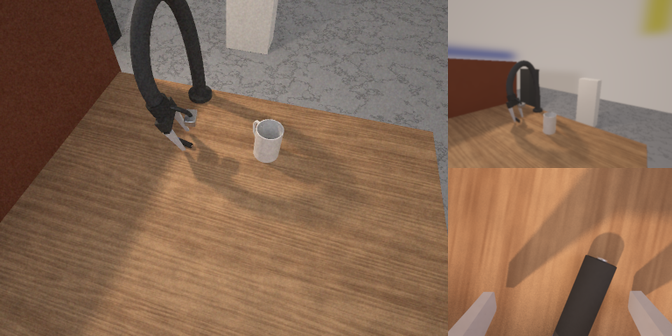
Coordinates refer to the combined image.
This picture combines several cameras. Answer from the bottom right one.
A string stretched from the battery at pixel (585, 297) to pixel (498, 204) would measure 7.7cm.
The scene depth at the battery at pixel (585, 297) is 9.6cm.
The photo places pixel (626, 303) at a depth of 11.2cm.
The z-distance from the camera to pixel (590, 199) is 11.2cm.
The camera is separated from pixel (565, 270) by 11.5cm.
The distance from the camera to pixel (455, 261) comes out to 12.1cm.
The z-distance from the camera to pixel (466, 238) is 12.0cm.
